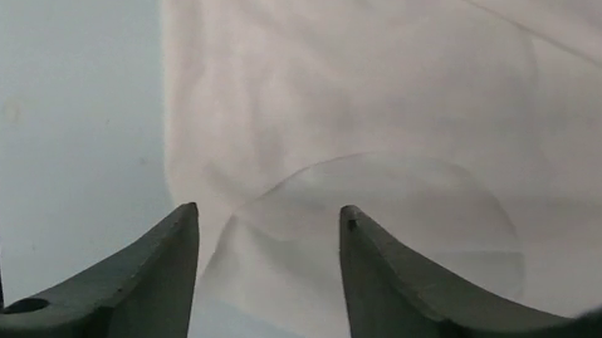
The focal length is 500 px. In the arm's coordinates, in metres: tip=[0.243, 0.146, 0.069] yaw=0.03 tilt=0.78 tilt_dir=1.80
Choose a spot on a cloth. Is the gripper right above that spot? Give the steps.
Cloth: at (414, 38)
Spot straight below the gripper: (293, 176)
Gap right in the picture ~ 0.048 m
Gap up in the picture ~ 0.056 m
Picture right, in the arm's axes = (cos(yaw), sin(yaw)) = (cos(0.03), sin(0.03)) = (1.000, 0.030)
Picture up, in the arm's axes = (-sin(yaw), cos(yaw)) = (-0.030, 1.000)
Move = gap right * picture right + gap up * picture up = 0.048 * (1.000, 0.030) + 0.056 * (-0.030, 1.000) = (0.046, 0.057) m
New position = tip + move = (0.243, 0.146) + (0.046, 0.057) = (0.289, 0.203) m
Length of the move = sqrt(0.046**2 + 0.057**2) = 0.073 m
Lined up (within 0.02 m)? 0.073 >= 0.02, so no
